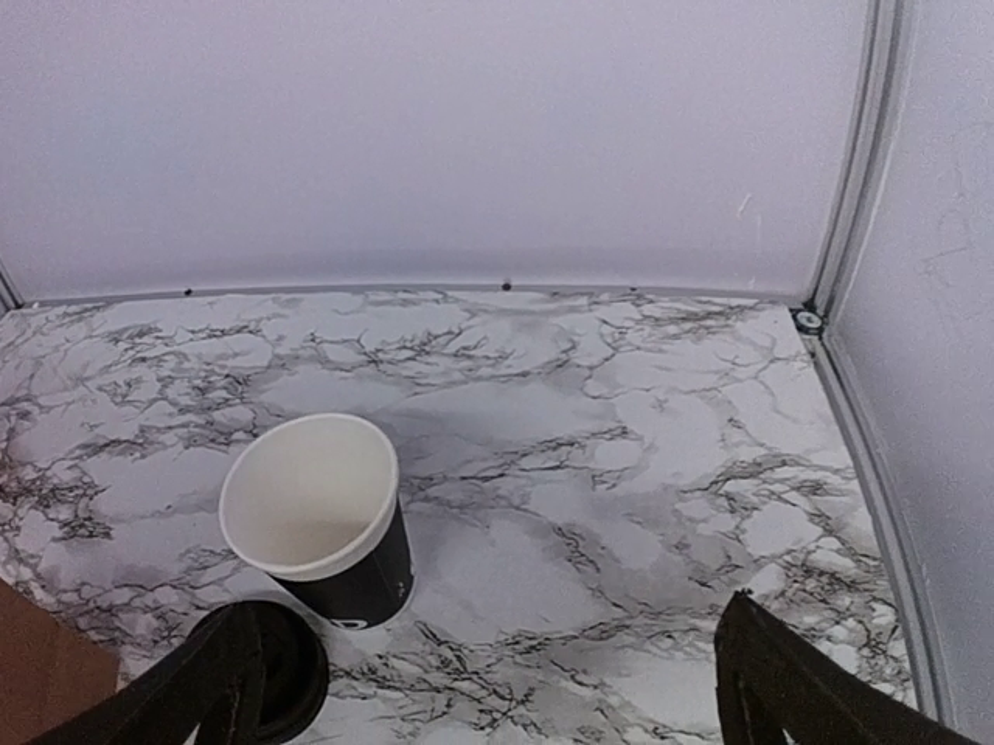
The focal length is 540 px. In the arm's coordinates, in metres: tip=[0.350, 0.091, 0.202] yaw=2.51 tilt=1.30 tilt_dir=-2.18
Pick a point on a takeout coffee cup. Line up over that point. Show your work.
Takeout coffee cup: at (319, 520)
Going straight down, the gripper lands: below the image
Offset right in the image ≈ -0.105 m
Offset up in the image ≈ 0.121 m
Image right, in the arm's axes = (cos(yaw), sin(yaw)) = (cos(2.51), sin(2.51)) = (-0.807, 0.590)
Image up, in the arm's axes = (-sin(yaw), cos(yaw)) = (-0.590, -0.807)
Move = offset right × image right + offset up × image up = -0.105 × (-0.807, 0.590) + 0.121 × (-0.590, -0.807) = (0.013, -0.160) m
New position = tip + move = (0.350, 0.091) + (0.013, -0.160) = (0.363, -0.069) m
Distance to move = √(0.013² + (-0.160)²) = 0.161 m
Lined up before moving (within 0.02 m)? 0.161 ≥ 0.02, so no
